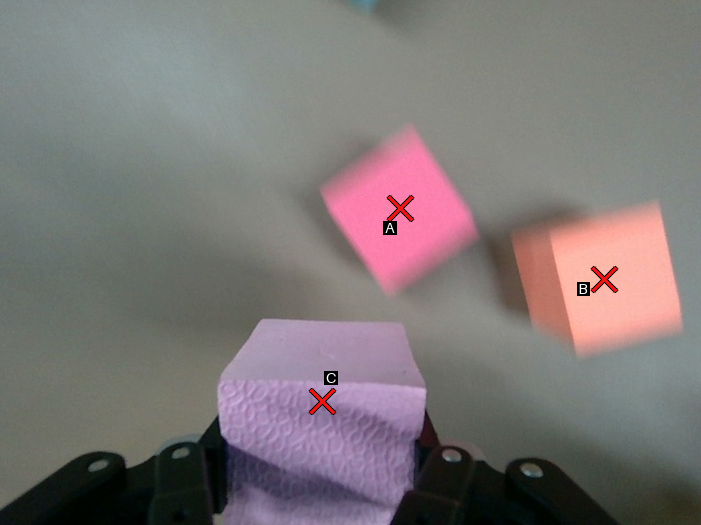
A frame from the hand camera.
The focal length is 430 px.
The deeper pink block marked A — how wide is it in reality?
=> 6.1 centimetres
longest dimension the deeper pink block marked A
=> 8.8 centimetres
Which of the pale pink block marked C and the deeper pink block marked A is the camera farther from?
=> the deeper pink block
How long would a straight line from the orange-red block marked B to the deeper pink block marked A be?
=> 11.2 centimetres
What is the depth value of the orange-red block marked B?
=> 21.8 centimetres
